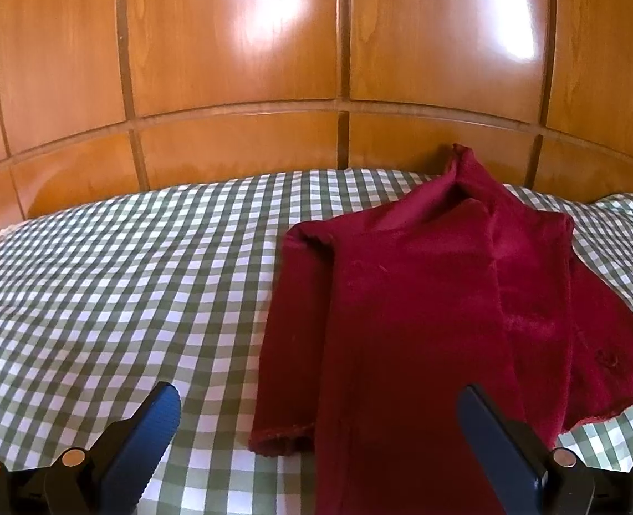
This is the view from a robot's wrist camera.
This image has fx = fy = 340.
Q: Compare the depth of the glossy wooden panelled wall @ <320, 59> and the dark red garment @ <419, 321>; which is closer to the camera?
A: The dark red garment.
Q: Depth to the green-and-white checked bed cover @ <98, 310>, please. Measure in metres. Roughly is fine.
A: About 0.33 m.
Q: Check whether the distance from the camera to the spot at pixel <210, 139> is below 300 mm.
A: No.
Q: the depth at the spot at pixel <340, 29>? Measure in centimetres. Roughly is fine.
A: About 48 cm.
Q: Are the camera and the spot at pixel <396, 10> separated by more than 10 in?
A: Yes.
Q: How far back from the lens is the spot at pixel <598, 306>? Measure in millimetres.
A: About 290 mm.
